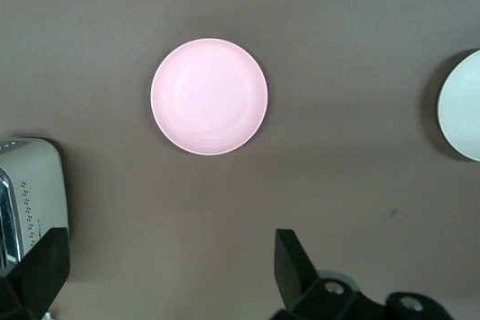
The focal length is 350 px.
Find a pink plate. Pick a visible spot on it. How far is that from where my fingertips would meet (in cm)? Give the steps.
Where the fingertips would meet: pixel (171, 250), depth ≈ 16.4 cm
Pink plate: pixel (210, 87), depth ≈ 62.3 cm
Ahead = object depth − fingertip depth = 62.3 − 16.4 = 45.9 cm
Right of the fingertips ≈ 4.0 cm
Down from the fingertips ≈ -11.6 cm
Distance = √(ahead² + right² + down²) = √(45.9² + 4.0² + (-11.6)²) = 47.5 cm
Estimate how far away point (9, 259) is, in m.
0.504
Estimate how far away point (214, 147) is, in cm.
62.3
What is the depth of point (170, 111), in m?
0.627
